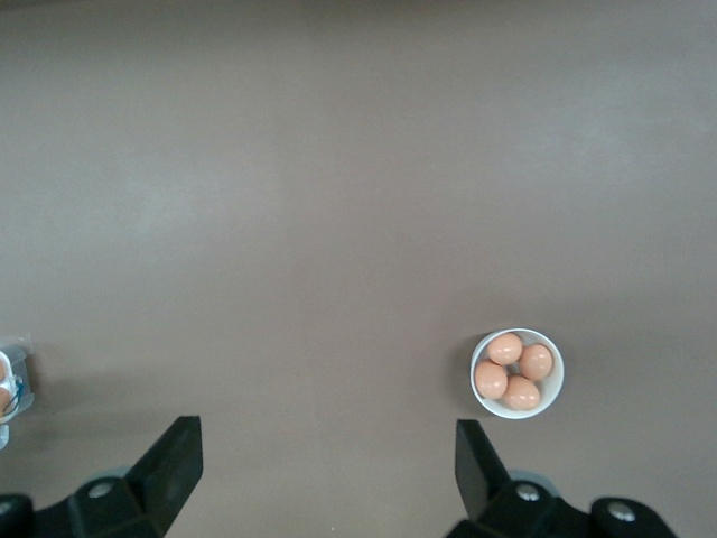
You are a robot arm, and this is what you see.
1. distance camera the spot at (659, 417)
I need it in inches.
~24 in.
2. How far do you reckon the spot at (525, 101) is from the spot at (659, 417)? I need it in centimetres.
~47 cm.
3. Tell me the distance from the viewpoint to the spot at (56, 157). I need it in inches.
~23 in.
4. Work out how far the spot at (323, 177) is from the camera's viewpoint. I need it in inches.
~23 in.
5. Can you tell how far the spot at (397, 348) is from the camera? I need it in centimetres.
~59 cm.
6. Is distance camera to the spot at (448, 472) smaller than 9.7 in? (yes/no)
No.
